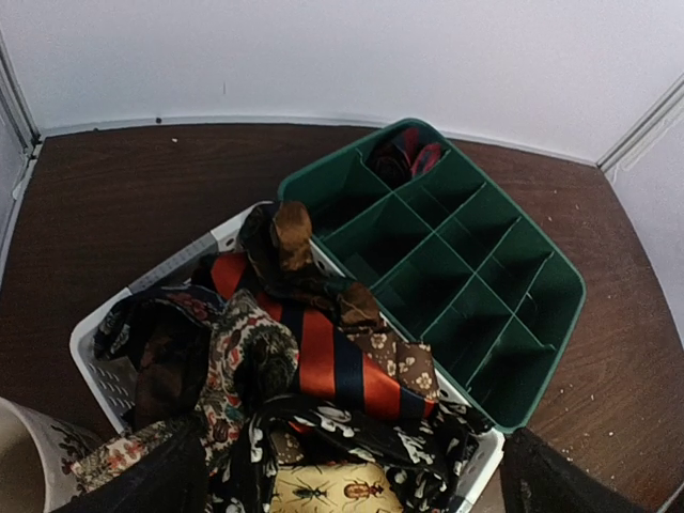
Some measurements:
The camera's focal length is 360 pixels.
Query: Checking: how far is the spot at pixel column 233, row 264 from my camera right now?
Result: The estimated depth of the spot at pixel column 233, row 264 from the camera is 0.273 metres.
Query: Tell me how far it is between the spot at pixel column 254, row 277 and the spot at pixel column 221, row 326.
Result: Between the spot at pixel column 254, row 277 and the spot at pixel column 221, row 326, the distance is 0.081 metres.
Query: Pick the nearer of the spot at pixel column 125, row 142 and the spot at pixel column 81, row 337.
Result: From the camera's viewpoint, the closer of the spot at pixel column 125, row 142 and the spot at pixel column 81, row 337 is the spot at pixel column 81, row 337.
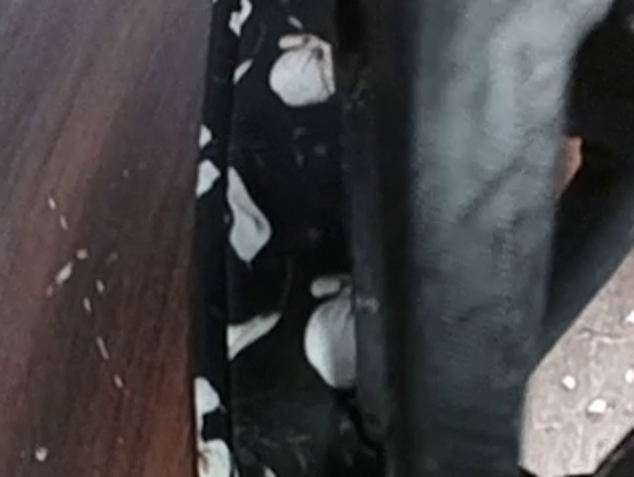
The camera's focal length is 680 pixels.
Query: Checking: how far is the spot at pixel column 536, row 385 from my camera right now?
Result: The estimated depth of the spot at pixel column 536, row 385 from the camera is 0.118 metres.
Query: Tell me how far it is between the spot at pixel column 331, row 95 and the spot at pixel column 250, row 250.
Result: Between the spot at pixel column 331, row 95 and the spot at pixel column 250, row 250, the distance is 0.037 metres.
